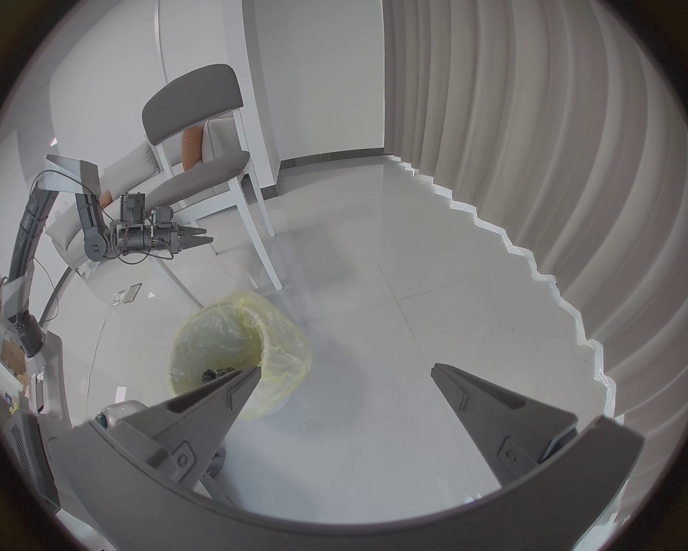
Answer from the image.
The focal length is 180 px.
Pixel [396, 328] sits 54.9 cm from the camera.
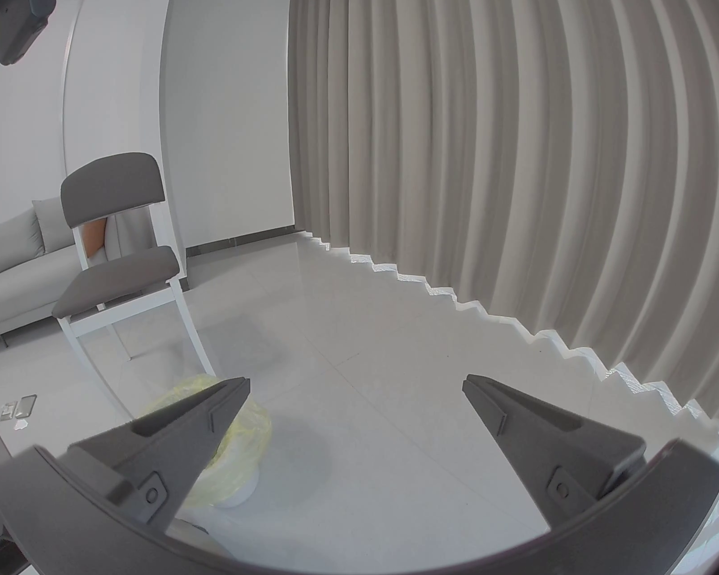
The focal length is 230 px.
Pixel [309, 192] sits 206.5 cm from the camera.
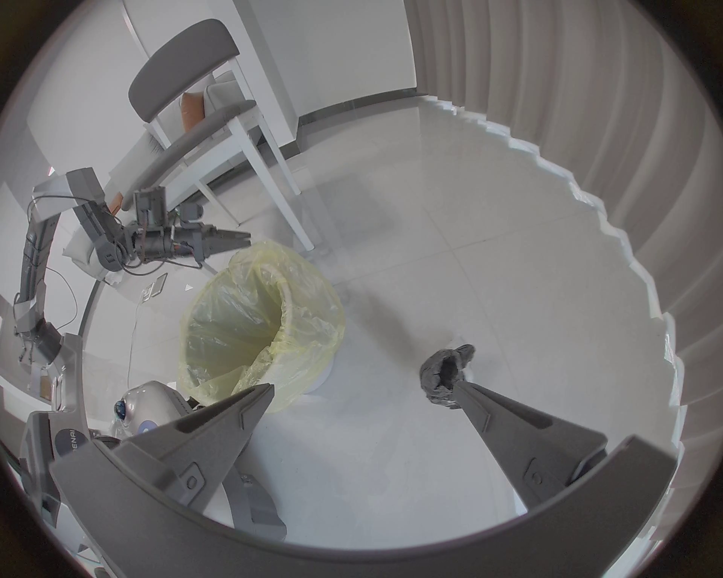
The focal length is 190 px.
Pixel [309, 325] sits 24.7 cm from the camera.
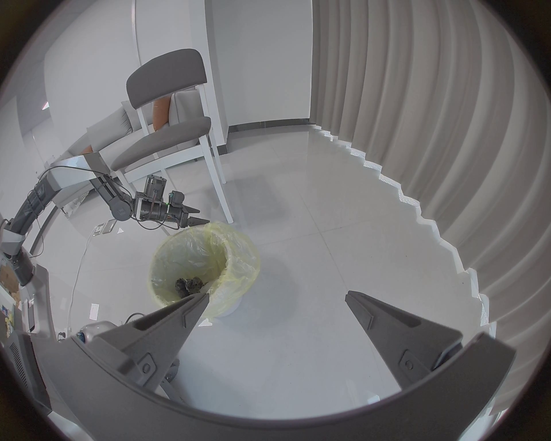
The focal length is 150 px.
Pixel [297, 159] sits 115.1 cm from the camera.
